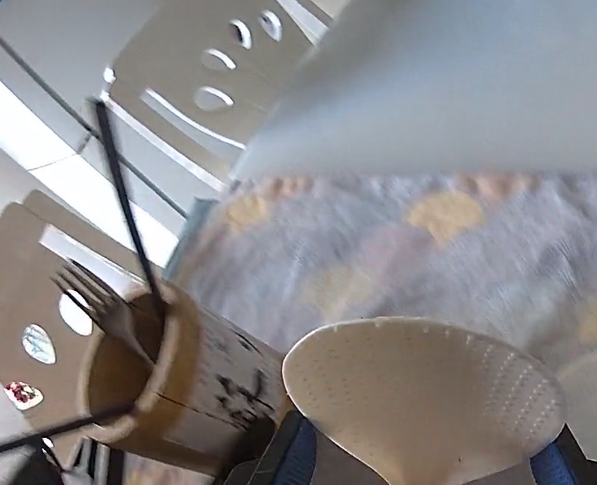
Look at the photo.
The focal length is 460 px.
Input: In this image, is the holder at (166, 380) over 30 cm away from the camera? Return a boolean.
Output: False
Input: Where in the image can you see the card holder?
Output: I don't see the card holder anywhere in the frame.
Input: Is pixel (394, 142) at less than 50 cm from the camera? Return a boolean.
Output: True
